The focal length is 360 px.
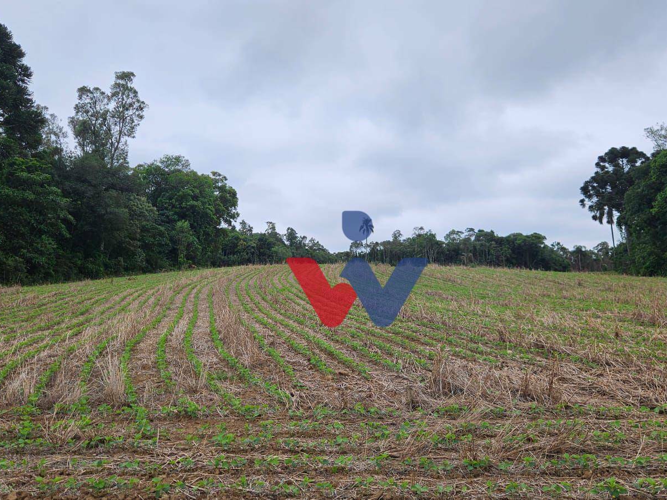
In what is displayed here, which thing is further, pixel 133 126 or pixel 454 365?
pixel 133 126

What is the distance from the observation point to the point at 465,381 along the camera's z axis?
5429 millimetres

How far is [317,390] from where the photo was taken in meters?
5.53

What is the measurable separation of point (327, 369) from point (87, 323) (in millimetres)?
7820

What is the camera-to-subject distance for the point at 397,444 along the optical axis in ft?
12.4

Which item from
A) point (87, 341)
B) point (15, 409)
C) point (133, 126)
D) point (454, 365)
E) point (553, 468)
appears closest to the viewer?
point (553, 468)

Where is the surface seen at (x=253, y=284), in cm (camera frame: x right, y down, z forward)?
(-474, 203, 2159)

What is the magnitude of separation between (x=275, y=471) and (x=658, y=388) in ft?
18.0

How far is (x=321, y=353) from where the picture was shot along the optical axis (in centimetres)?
762

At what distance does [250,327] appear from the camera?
10086 millimetres

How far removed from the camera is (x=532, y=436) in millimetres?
3845

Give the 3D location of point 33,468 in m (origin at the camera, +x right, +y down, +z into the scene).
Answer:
(-2.75, 2.00, 3.33)

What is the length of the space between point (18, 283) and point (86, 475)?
2517 centimetres

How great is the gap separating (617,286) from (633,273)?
28131mm

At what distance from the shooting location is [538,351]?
293 inches

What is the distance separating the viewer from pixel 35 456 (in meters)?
3.56

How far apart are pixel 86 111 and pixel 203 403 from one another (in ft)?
136

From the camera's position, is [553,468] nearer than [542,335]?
Yes

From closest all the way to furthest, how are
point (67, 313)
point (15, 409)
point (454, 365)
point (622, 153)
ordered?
point (15, 409) < point (454, 365) < point (67, 313) < point (622, 153)

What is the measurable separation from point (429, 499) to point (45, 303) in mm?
15711

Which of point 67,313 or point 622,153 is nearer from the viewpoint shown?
point 67,313

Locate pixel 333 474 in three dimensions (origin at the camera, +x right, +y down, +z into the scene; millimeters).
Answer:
(-4, 2015, 3273)

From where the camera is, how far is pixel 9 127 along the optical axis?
891 inches
